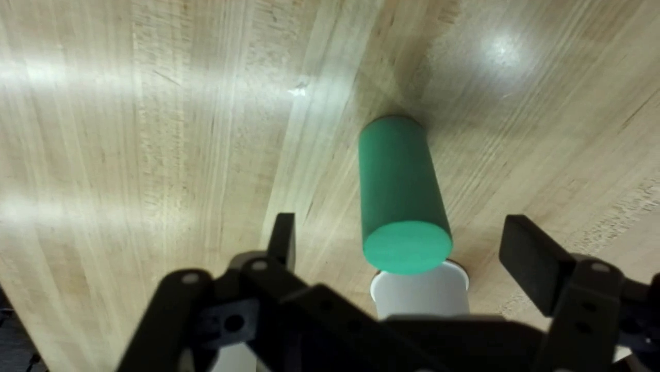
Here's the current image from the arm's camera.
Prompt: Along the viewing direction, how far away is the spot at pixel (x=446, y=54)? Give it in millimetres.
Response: Maybe 189 millimetres.

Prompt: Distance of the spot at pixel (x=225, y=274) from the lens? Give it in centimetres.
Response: I'd say 11.8 centimetres.

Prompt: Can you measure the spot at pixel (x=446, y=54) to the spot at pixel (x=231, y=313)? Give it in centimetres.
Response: They're about 15.6 centimetres apart.

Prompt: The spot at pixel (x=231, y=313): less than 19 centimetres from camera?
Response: yep

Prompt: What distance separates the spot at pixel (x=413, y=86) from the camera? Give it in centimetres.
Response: Looks like 20.1 centimetres.

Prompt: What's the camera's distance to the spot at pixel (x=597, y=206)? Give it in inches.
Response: It's roughly 9.9 inches from the lens.

